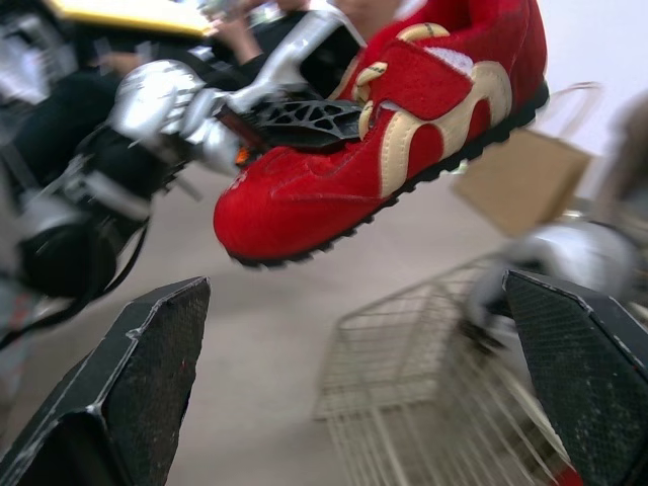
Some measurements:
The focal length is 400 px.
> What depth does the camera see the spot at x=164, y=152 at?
30.4 cm
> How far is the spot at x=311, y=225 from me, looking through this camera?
16.9 cm
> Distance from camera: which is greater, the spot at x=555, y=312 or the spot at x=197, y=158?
the spot at x=197, y=158
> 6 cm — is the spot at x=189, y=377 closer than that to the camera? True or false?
false
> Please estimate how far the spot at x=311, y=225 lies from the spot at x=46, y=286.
21.0 cm
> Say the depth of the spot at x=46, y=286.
26.7 cm
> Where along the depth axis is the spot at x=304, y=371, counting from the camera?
34.2 cm
